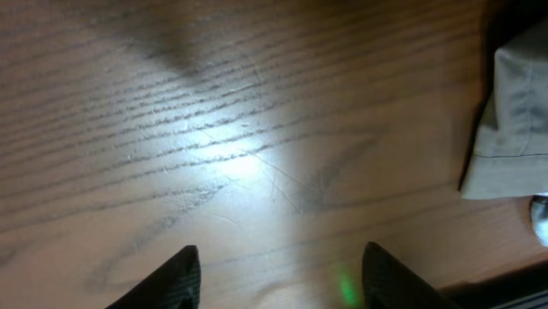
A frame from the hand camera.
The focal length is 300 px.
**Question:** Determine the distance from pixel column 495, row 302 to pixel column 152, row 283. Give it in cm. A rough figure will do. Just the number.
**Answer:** 32

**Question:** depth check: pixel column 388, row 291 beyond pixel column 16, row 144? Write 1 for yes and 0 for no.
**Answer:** 0

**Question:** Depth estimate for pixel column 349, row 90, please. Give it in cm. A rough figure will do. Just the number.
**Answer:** 14

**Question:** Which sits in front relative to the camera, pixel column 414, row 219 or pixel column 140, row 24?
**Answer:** pixel column 140, row 24

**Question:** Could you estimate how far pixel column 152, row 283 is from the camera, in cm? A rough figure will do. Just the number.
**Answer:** 7

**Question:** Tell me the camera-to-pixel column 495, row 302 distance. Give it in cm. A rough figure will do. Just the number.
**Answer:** 26

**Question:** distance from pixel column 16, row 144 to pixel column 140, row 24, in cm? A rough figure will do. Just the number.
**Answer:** 7

